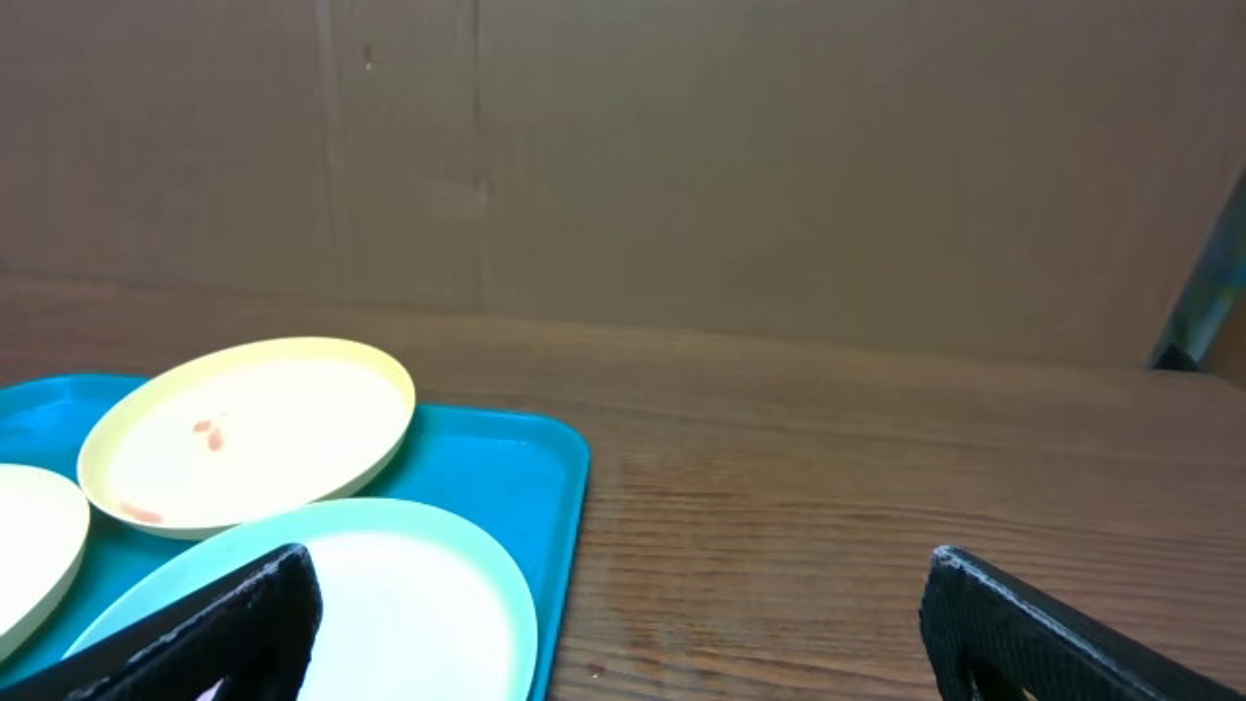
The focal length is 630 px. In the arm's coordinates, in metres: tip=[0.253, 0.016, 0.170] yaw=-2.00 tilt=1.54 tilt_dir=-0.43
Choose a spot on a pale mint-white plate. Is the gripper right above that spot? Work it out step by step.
Pale mint-white plate: at (425, 635)
Spot straight below the gripper: below the picture
Error right in the picture: about -0.078 m
Error up in the picture: about 0.130 m
Picture right, in the arm's axes = (cos(yaw), sin(yaw)) = (cos(-2.00), sin(-2.00)) = (-0.416, -0.909)
Picture up, in the arm's axes = (-sin(yaw), cos(yaw)) = (0.909, -0.416)
Move = error right * picture right + error up * picture up = -0.078 * (-0.416, -0.909) + 0.130 * (0.909, -0.416) = (0.151, 0.017) m
Goal = tip + move = (0.253, 0.016) + (0.151, 0.017) = (0.404, 0.033) m
Length of the move = sqrt(0.151^2 + 0.017^2) = 0.152 m
Lined up (within 0.02 m)? 0.152 >= 0.02, so no
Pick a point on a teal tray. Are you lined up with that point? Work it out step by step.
Teal tray: at (487, 464)
Spot straight below the gripper: below the picture
Error right in the picture: about -0.075 m
Error up in the picture: about 0.265 m
Picture right, in the arm's axes = (cos(yaw), sin(yaw)) = (cos(-2.00), sin(-2.00)) = (-0.416, -0.909)
Picture up, in the arm's axes = (-sin(yaw), cos(yaw)) = (0.909, -0.416)
Move = error right * picture right + error up * picture up = -0.075 * (-0.416, -0.909) + 0.265 * (0.909, -0.416) = (0.272, -0.042) m
Goal = tip + move = (0.253, 0.016) + (0.272, -0.042) = (0.525, -0.026) m
Length of the move = sqrt(0.272^2 + (-0.042)^2) = 0.275 m
Lined up (within 0.02 m)? 0.275 >= 0.02, so no
